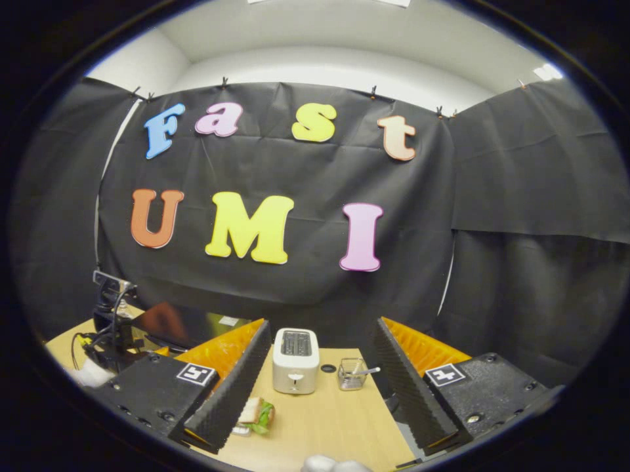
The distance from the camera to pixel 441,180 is 33.1 in.
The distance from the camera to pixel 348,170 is 32.9 in.
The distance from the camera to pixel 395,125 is 33.7 in.
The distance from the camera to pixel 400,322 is 32.2 in.
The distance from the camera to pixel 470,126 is 27.5 in.
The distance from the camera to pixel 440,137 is 33.8 in.
